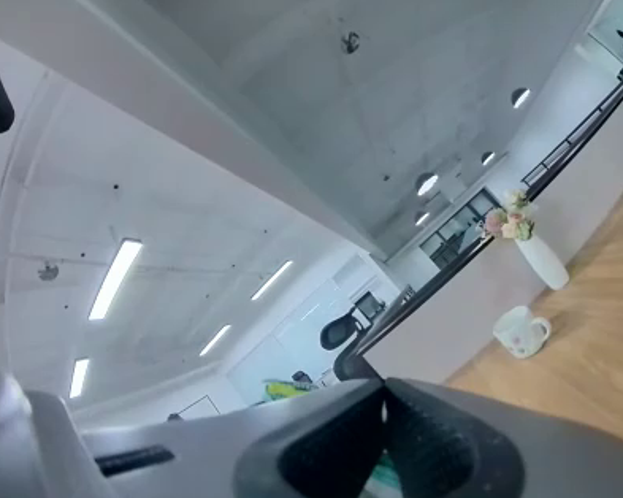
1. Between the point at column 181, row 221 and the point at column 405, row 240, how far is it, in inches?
170.5 in.
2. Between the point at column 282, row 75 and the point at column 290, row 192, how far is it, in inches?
63.7 in.
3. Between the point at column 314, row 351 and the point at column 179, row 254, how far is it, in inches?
129.4 in.
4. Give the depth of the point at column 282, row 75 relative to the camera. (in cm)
248.0 cm.
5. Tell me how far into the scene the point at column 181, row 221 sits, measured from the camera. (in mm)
3494 mm.
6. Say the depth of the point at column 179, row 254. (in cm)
391.1 cm.
